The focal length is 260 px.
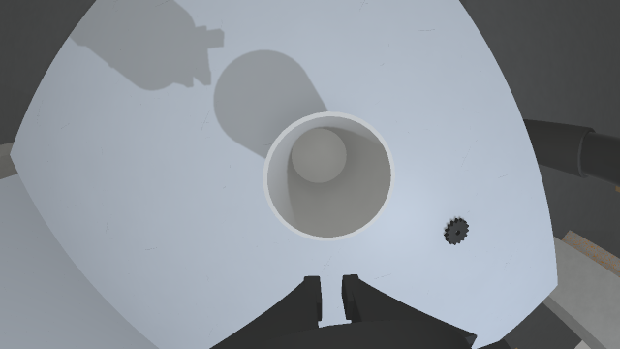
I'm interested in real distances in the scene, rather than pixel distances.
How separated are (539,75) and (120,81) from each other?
160.4 cm

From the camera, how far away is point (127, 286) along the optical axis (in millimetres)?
304

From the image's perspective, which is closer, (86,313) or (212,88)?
(212,88)

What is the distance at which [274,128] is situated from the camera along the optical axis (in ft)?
0.86

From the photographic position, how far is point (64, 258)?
340mm

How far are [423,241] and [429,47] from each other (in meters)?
0.23

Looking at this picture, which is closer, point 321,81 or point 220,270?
point 321,81

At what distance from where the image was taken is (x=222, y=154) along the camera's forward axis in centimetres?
26.7

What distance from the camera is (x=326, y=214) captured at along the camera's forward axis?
0.21 meters

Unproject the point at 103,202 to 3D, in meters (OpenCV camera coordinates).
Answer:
(-0.275, 0.037, 0.273)

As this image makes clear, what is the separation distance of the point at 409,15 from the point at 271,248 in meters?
0.31

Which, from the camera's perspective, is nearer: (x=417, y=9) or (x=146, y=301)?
(x=417, y=9)

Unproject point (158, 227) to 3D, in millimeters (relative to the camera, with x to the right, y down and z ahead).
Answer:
(-187, 65, 284)

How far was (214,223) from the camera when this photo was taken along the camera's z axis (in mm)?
285

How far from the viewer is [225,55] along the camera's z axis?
0.799ft

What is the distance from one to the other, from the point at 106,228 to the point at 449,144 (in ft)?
1.50

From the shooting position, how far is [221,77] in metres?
0.25

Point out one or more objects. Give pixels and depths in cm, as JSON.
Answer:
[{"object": "gear", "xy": [452, 233], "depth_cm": 29.5}, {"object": "cup", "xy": [328, 176], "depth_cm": 27.4}]
